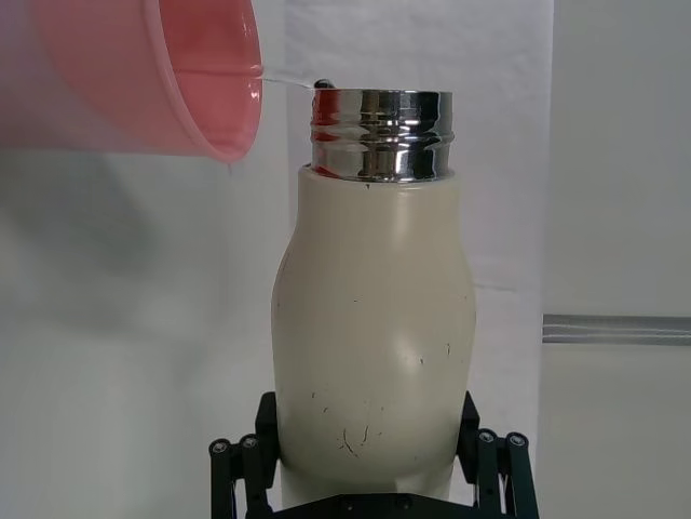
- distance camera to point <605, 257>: 699 mm
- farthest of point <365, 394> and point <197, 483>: point <197, 483>
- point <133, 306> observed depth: 205 mm
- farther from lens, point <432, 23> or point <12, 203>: point <432, 23>
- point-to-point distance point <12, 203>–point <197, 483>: 196 mm
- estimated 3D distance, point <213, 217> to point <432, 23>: 372 mm
